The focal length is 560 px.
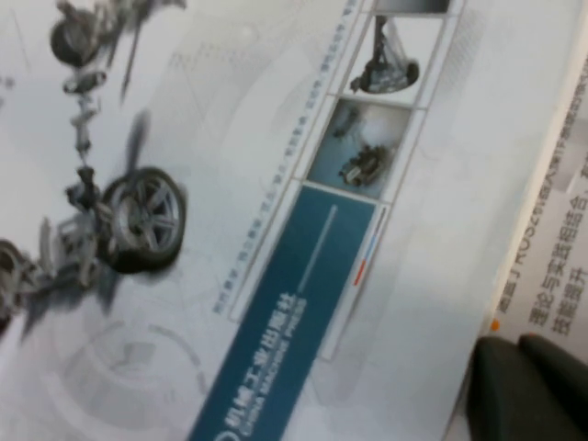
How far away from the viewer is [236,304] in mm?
142

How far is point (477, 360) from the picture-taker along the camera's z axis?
111 millimetres

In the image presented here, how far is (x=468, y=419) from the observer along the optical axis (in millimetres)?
118

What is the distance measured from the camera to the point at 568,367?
0.329 ft

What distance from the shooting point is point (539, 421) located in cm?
8.3

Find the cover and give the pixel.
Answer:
(229, 231)

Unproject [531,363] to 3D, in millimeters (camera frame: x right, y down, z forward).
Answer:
(44, 24, 103)

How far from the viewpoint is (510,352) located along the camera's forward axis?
4.20 inches

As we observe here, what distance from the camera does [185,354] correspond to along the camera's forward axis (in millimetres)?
146

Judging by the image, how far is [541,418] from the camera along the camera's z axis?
8.4cm
